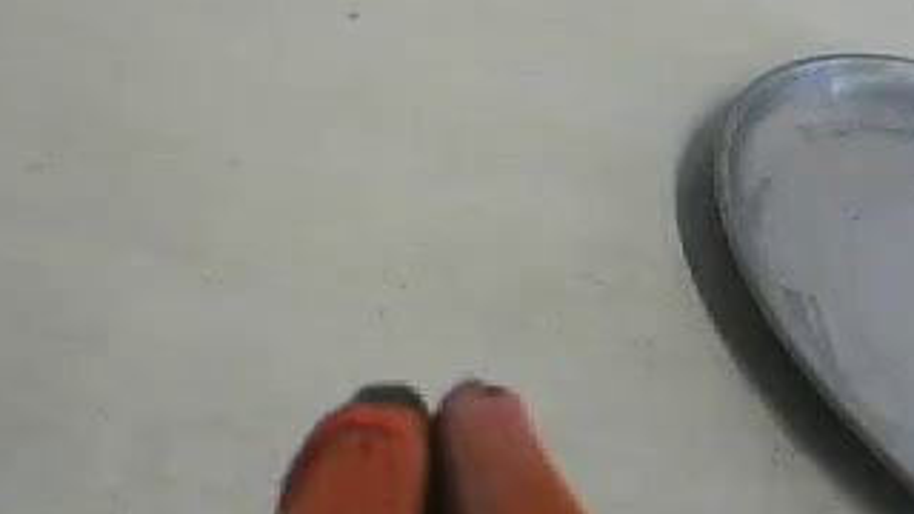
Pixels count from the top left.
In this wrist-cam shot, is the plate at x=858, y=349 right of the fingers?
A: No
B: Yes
B

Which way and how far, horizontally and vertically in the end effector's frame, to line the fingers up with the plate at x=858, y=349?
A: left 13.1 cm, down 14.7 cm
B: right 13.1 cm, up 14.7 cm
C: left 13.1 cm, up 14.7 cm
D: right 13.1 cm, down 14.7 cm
D

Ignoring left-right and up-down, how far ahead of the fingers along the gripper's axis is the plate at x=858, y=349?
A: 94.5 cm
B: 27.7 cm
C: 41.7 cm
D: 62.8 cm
B

